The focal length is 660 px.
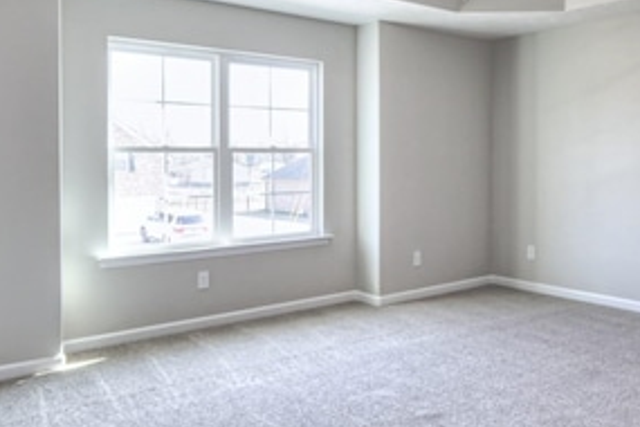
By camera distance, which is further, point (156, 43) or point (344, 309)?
point (344, 309)

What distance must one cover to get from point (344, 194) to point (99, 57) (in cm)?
231

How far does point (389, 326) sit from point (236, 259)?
1276 millimetres

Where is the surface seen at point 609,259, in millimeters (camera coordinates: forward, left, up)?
(5531, -2483, -381)

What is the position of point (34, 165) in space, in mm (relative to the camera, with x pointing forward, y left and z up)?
(3949, 1670, 297)

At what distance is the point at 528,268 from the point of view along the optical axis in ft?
20.3

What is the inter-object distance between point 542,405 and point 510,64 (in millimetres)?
3715

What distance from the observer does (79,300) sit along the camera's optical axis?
4.48 meters

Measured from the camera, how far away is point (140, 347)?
14.9ft

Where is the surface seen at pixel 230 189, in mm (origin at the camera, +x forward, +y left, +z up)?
(5107, 682, 197)

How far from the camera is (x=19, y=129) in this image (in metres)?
3.88

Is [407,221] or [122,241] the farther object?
[407,221]

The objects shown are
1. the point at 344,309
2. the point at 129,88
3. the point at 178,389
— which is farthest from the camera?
the point at 344,309

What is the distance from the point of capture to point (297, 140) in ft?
18.0

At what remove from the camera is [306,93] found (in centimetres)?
553

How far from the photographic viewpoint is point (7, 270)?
3918 millimetres

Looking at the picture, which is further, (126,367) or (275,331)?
(275,331)

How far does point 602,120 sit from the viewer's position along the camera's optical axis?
18.0 feet

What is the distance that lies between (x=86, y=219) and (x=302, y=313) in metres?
1.85

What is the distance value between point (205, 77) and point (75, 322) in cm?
195

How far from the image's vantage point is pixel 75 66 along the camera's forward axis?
434 cm

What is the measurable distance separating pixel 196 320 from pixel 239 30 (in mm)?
2208

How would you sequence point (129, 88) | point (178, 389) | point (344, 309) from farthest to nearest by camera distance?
point (344, 309), point (129, 88), point (178, 389)
